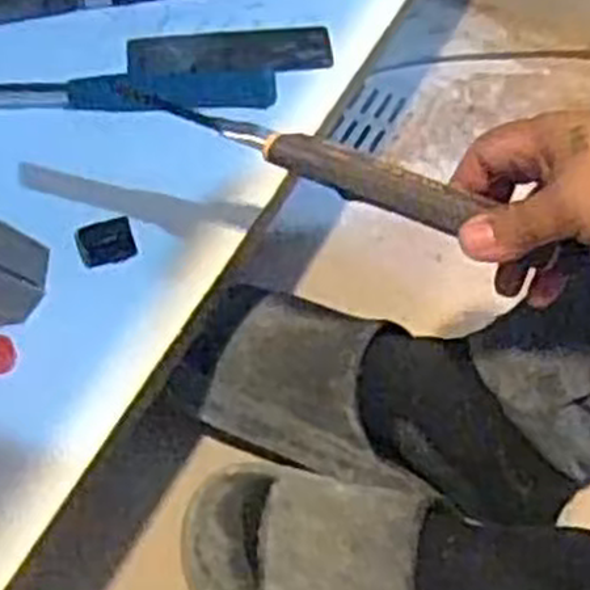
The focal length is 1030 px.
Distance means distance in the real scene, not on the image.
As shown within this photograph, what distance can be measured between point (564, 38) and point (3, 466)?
0.655 metres

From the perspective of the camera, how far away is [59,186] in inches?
25.07

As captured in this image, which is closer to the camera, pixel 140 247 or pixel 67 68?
pixel 140 247

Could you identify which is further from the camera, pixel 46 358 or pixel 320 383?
pixel 320 383

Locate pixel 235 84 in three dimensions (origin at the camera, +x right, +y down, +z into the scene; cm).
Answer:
(-3.8, -13.6, 67.7)

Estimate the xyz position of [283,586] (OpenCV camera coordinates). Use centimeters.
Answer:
(-0.6, 16.7, 58.7)

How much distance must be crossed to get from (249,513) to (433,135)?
1.294 feet

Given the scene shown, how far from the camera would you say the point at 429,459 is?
2.062 feet

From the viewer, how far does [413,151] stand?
0.874 meters

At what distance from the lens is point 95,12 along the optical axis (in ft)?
2.366

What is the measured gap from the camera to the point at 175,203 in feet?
2.065

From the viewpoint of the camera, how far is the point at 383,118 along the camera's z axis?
89.7 centimetres

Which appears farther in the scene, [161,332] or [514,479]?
[514,479]

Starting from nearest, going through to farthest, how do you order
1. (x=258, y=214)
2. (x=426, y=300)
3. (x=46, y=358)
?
(x=46, y=358)
(x=258, y=214)
(x=426, y=300)

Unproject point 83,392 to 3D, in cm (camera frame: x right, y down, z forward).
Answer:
(-11.0, 5.1, 54.0)

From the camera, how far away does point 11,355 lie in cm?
55.2

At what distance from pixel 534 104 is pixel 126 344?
0.491 meters

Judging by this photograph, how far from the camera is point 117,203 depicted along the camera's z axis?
62.4cm

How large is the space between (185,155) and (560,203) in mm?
265

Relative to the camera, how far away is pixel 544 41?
936 mm

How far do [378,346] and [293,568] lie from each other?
14.8 cm

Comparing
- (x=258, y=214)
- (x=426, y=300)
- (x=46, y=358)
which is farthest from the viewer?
(x=426, y=300)

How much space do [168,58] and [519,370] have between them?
1.003 feet
